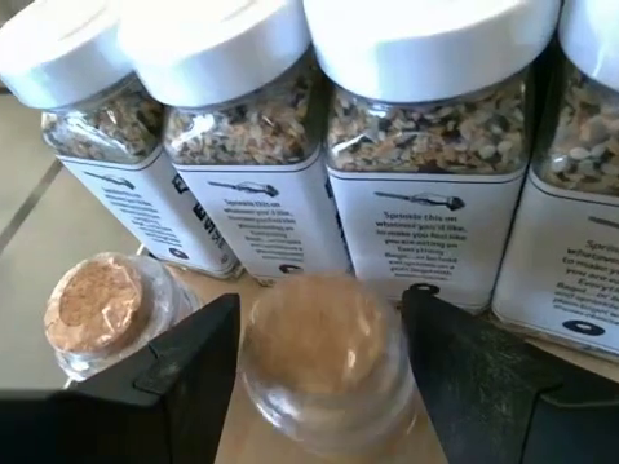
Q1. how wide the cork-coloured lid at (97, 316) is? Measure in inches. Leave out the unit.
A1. 1.1

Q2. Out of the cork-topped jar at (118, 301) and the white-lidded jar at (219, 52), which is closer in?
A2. white-lidded jar

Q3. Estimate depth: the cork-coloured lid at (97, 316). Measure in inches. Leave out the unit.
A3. 4.1

